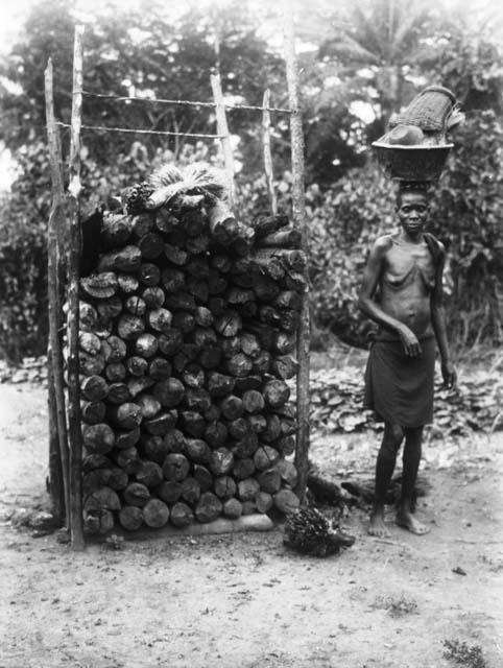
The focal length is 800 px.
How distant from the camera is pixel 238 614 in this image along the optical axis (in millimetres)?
3912

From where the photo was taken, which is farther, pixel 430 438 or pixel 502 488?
pixel 430 438

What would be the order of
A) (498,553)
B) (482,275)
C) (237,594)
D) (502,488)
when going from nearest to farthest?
(237,594) → (498,553) → (502,488) → (482,275)

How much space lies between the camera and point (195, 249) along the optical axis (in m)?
4.84

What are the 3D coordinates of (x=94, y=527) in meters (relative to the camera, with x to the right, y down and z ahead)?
(-0.95, 1.17, 4.80)

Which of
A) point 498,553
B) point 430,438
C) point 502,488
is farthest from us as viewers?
point 430,438

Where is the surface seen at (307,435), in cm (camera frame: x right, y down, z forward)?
(39, 70, 552)

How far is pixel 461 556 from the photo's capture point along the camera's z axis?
4.87 m

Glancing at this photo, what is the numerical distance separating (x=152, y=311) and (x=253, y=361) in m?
0.76

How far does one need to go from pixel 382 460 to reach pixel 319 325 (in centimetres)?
647

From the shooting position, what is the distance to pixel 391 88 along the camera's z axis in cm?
1295

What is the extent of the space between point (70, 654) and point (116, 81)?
1142 cm

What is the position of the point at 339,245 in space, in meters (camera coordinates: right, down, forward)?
(1.21, -1.21, 10.97)

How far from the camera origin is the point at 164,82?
1420 cm

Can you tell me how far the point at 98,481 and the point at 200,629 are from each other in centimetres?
140

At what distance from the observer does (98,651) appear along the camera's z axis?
3.49 meters

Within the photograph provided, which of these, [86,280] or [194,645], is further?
[86,280]

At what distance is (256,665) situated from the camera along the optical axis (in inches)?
133

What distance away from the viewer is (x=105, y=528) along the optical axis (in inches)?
191

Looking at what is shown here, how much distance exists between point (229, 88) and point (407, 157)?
10243 millimetres

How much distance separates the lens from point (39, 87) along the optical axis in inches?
484

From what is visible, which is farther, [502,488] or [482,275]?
[482,275]

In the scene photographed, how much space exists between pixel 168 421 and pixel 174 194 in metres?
1.37
